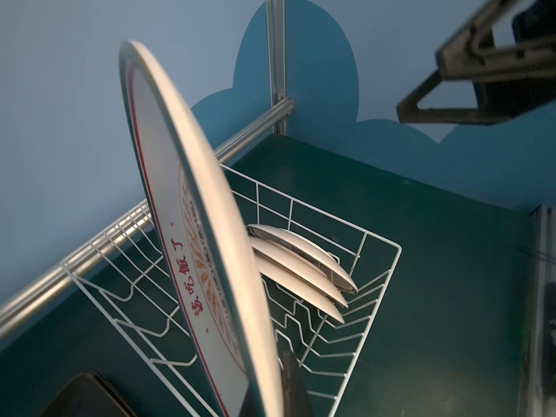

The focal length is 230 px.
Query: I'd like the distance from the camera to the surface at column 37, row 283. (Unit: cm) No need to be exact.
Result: 37 centimeters
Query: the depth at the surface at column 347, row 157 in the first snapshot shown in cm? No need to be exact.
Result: 72 centimeters
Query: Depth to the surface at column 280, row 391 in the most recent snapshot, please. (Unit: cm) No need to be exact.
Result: 6 centimeters
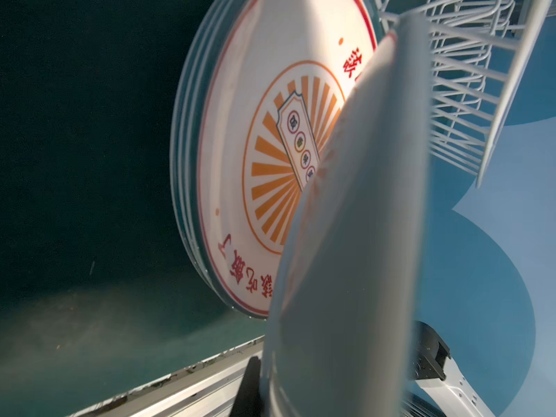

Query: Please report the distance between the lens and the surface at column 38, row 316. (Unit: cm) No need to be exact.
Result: 9 centimeters
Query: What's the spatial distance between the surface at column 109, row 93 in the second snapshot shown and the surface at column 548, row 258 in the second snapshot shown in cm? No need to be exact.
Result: 86 centimeters
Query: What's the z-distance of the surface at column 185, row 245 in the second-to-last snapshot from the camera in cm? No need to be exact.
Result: 16 centimeters
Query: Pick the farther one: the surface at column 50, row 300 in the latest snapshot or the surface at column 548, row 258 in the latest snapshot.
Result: The surface at column 548, row 258 in the latest snapshot
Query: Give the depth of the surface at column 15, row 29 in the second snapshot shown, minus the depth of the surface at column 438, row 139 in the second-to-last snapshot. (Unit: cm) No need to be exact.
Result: -54 centimeters
